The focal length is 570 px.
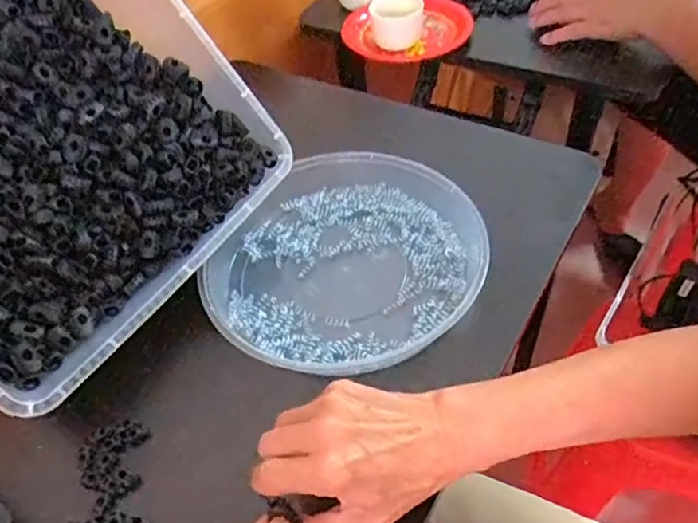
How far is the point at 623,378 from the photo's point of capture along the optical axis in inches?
13.19

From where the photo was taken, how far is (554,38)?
71.2 cm

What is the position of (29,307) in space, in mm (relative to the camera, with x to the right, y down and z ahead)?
(-223, 32, 397)

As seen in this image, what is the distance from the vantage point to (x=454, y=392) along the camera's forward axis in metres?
0.35

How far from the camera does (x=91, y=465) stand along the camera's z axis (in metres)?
0.40

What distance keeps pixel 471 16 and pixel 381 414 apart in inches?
24.99

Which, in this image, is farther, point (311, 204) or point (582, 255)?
point (582, 255)

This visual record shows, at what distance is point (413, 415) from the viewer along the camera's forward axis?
13.13 inches

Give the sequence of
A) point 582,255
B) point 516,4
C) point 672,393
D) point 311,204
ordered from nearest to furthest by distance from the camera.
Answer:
1. point 672,393
2. point 311,204
3. point 516,4
4. point 582,255

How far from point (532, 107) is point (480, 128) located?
0.24m

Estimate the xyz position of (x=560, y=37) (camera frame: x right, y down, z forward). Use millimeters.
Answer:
(263, -279, 706)

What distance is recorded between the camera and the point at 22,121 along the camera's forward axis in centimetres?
44.2

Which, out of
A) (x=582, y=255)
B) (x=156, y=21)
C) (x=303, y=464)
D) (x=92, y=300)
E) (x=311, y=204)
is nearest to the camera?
(x=303, y=464)

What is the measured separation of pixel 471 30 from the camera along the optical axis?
734 mm

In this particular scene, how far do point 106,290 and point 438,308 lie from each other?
258 mm

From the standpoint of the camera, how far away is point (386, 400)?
33.8 cm

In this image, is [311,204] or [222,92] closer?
[222,92]

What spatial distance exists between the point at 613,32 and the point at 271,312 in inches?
20.79

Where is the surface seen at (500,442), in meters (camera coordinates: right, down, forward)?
(0.088, 0.105, 0.330)

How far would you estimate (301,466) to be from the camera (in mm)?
302

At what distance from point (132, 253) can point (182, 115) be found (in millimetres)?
122

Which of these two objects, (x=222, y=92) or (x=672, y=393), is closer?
(x=672, y=393)

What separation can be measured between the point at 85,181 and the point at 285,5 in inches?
20.98
